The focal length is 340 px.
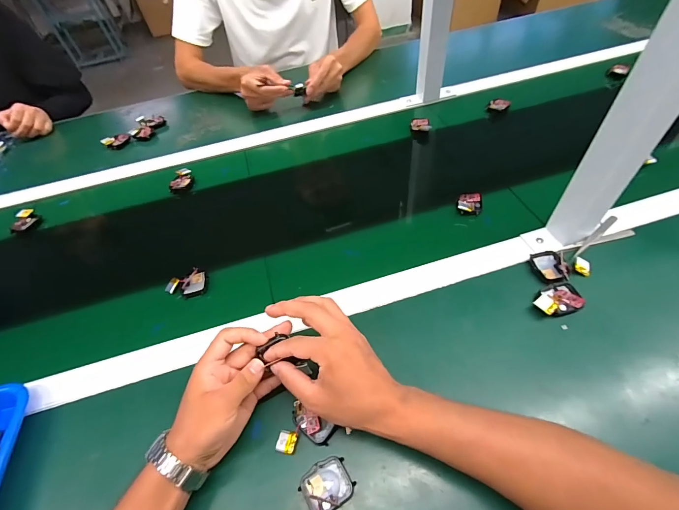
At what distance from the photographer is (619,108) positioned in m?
0.339

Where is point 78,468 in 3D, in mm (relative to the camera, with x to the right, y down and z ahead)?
(-269, 220, 347)

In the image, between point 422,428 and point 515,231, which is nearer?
point 422,428

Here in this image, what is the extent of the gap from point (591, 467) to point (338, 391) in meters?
0.199

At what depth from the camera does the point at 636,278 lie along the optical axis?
0.419 metres

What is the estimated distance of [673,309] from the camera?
396 millimetres

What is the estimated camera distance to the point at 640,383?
0.352m

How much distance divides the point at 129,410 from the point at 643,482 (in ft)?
1.570

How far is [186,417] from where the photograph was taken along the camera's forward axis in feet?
0.982

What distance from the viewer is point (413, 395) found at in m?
0.305

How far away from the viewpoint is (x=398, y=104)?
2.370ft

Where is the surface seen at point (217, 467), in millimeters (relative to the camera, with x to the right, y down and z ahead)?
(-118, 206, 328)

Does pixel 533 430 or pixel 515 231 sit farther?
pixel 515 231

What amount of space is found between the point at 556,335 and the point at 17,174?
1020 mm

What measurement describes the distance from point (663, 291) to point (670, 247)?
7.9cm

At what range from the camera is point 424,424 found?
0.285 metres

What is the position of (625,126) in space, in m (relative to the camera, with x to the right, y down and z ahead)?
(0.289, -0.130, 0.342)

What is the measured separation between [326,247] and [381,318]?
0.455 feet

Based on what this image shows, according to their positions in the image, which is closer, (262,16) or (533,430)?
(533,430)

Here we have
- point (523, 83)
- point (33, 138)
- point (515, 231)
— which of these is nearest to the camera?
point (515, 231)

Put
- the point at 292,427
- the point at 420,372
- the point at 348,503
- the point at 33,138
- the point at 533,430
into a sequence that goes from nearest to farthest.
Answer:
the point at 533,430, the point at 348,503, the point at 292,427, the point at 420,372, the point at 33,138

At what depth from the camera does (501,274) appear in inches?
17.77

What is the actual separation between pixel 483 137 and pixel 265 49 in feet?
1.957
